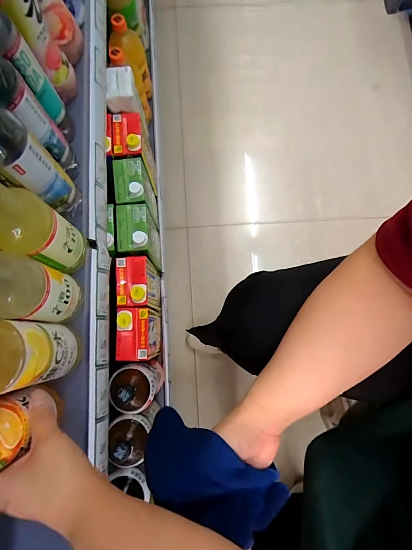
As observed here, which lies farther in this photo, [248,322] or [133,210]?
[133,210]

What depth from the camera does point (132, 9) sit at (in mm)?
702

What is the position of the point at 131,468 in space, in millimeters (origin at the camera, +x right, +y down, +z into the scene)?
(-127, 330, 534)

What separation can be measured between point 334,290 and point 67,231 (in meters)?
0.296

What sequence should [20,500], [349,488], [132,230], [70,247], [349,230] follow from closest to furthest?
[20,500] → [70,247] → [349,488] → [132,230] → [349,230]

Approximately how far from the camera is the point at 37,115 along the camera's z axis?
1.089 ft

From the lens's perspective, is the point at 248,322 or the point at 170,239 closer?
the point at 248,322

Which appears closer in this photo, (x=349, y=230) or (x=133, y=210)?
(x=133, y=210)

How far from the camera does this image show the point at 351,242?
906 millimetres

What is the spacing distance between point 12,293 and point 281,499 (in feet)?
1.111

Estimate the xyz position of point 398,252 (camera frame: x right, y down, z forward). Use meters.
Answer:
(0.165, -0.019, 0.267)

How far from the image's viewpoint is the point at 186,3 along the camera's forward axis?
3.625ft

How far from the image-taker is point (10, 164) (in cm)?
28.8

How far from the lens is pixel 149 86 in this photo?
0.810 meters

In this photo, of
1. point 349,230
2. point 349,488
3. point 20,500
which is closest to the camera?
point 20,500

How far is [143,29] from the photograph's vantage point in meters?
0.830

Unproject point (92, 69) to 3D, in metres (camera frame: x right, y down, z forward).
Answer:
(-0.176, -0.317, 0.479)

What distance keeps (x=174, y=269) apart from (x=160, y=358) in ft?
0.898

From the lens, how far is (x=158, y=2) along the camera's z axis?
40.58 inches

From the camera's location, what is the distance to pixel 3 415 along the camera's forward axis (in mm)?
280

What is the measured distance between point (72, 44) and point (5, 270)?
365 mm

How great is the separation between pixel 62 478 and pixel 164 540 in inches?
3.84

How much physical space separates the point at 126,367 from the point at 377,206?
3.650 feet
